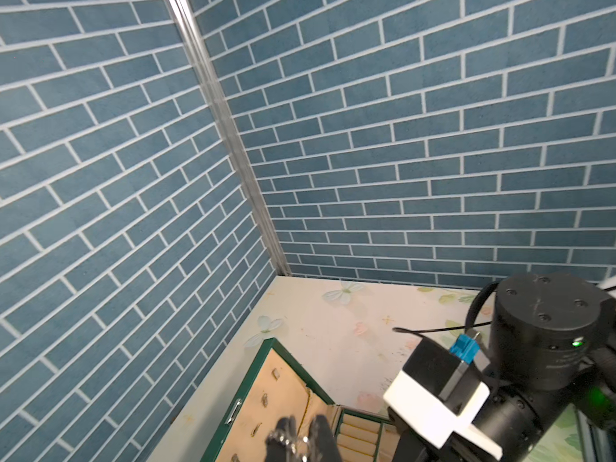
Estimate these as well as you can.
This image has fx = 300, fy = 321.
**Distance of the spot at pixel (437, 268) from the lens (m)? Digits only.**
0.772

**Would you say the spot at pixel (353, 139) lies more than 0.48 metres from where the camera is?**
yes

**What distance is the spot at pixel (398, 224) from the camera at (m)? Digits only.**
0.748

